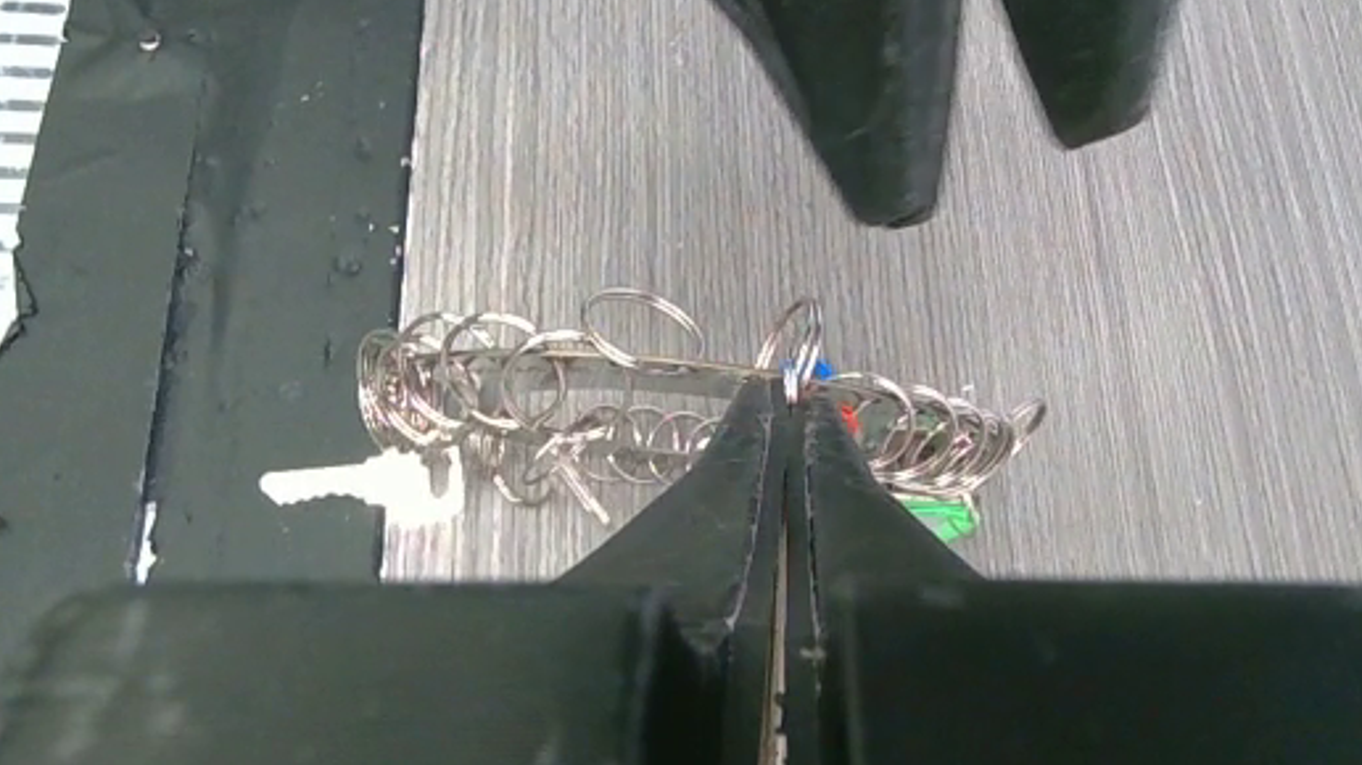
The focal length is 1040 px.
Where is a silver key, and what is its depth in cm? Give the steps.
Pixel: (410, 486)
Edges: (262, 489), (463, 489)
Size in the image = 463 − 262 = 201 px
Real size ≈ 5.3 cm
Distance from the camera = focal length × real size / size in the image = 1040 × 5.3 / 201 = 27.4 cm
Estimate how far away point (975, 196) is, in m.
0.35
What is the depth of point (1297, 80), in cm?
40.2
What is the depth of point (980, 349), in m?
0.34
